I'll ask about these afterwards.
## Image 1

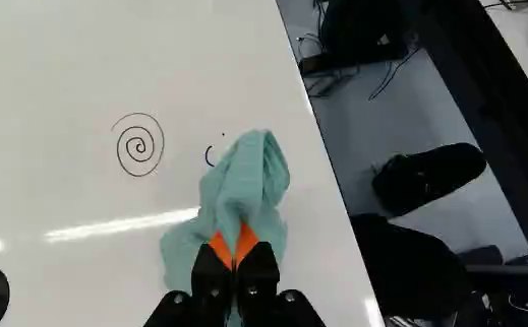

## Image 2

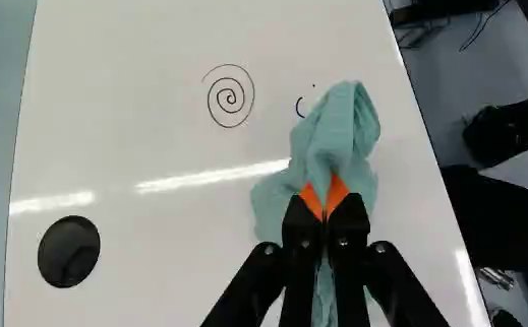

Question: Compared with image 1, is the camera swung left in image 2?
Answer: yes

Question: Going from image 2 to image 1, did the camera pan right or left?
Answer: right

